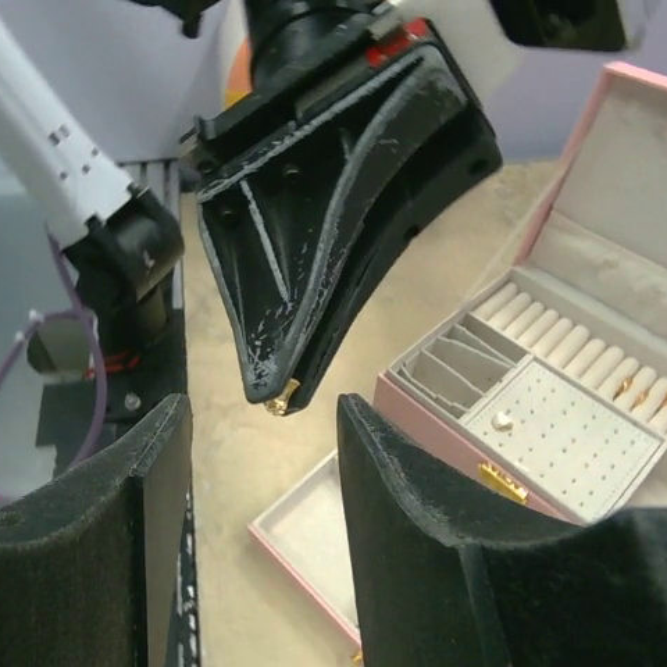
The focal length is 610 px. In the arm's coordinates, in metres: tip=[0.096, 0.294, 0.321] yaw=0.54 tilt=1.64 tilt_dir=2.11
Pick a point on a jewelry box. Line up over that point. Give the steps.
Jewelry box: pixel (616, 385)
Going straight down, the gripper lands: below the image
Gap right in the image ≈ 0.253 m
Gap up in the image ≈ 0.193 m
Image right, in the arm's axes = (cos(yaw), sin(yaw)) = (cos(0.54), sin(0.54)) = (0.858, 0.514)
Image up, in the arm's axes = (-sin(yaw), cos(yaw)) = (-0.514, 0.858)
Move = gap right × image right + gap up × image up = 0.253 × (0.858, 0.514) + 0.193 × (-0.514, 0.858) = (0.118, 0.296) m
Goal = tip + move = (0.096, 0.294) + (0.118, 0.296) = (0.214, 0.590) m
Length of the move = √(0.118² + 0.296²) = 0.319 m
Lined up already (within 0.02 m)? 0.319 ≥ 0.02, so no
